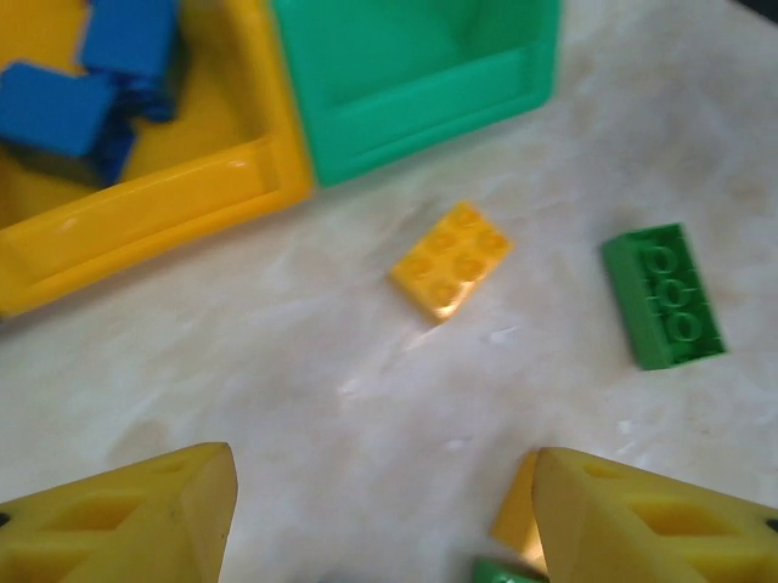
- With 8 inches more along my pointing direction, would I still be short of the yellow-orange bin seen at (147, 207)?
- No
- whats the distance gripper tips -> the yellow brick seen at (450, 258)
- Estimated at 0.124 metres.
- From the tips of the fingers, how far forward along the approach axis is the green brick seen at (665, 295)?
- It's 0.129 metres.
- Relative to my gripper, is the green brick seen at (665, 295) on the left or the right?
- I'd say right.
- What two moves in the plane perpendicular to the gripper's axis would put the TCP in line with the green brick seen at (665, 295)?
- It's 0.130 metres to the right and 0.025 metres down in the gripper's frame.
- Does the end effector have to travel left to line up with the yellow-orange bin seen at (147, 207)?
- Yes
